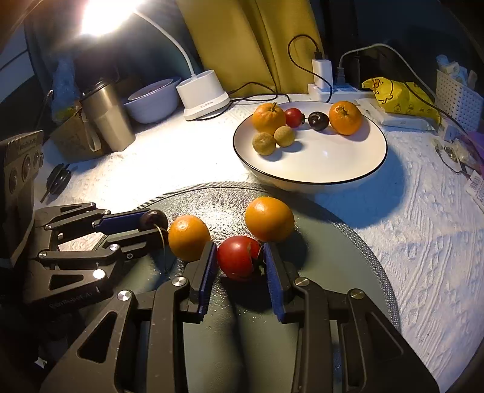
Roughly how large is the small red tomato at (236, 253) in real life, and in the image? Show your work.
Actual size ≈ 2.8 cm
Opposite edges: (230, 278), (242, 235)
Size in the image = √((242 - 230)² + (278 - 235)²) = 45 px
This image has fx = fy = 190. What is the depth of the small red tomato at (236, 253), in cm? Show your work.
Depth = focal length × actual size / size in the image = 190 × 2.8 / 45 = 11.8 cm
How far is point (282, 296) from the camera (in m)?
0.069
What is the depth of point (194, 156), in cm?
25.4
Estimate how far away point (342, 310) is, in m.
0.060
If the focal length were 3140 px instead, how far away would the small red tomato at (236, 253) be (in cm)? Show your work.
Depth = focal length × actual size / size in the image = 3140 × 2.8 / 45 = 195.4 cm
